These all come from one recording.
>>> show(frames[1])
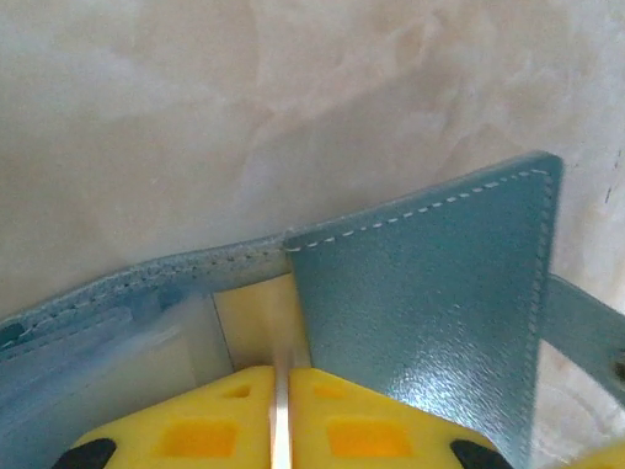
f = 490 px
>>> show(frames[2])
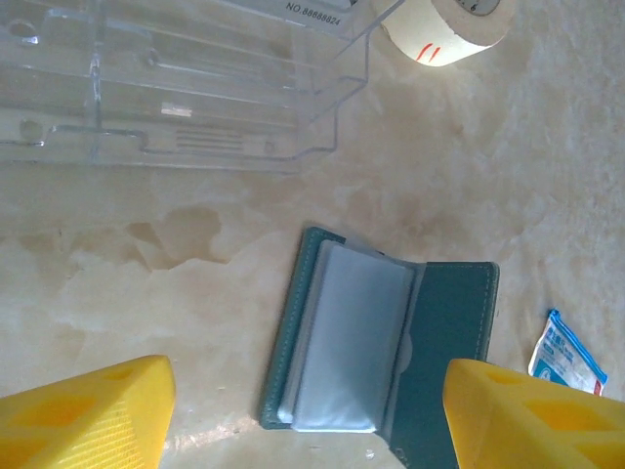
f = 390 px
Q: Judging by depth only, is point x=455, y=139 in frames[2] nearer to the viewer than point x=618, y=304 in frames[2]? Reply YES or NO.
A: YES
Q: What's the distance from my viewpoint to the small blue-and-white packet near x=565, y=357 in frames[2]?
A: 381 millimeters
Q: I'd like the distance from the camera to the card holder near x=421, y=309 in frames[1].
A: 110 millimeters
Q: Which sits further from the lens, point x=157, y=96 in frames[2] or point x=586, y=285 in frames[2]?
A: Point x=586, y=285 in frames[2]
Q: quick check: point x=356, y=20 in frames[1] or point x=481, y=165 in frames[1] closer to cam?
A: Point x=356, y=20 in frames[1]
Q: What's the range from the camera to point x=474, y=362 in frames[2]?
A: 87 millimeters
